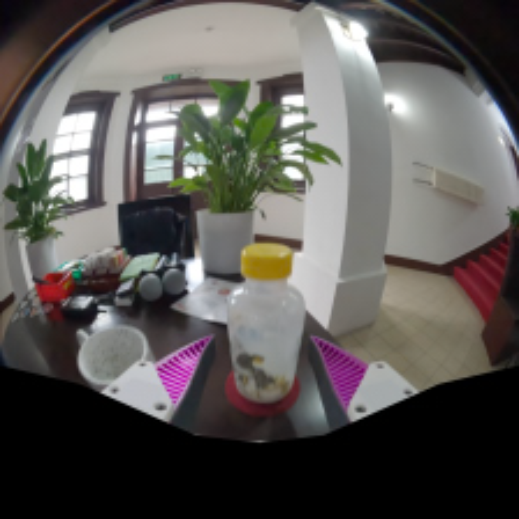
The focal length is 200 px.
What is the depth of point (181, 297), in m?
0.402
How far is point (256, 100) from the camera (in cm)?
267.8
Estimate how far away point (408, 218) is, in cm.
226.2
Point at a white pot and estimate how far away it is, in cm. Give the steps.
Location: (223, 237)
Endpoints: (200, 240), (251, 240)
Apparent span = 251 − 200 = 51 px
Real span ≈ 12.9 cm
Distance = focal length × real span ÷ apparent span = 200 × 12.9 ÷ 51 = 50.6 cm
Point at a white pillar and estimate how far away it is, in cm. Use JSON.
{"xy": [339, 272], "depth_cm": 110.8}
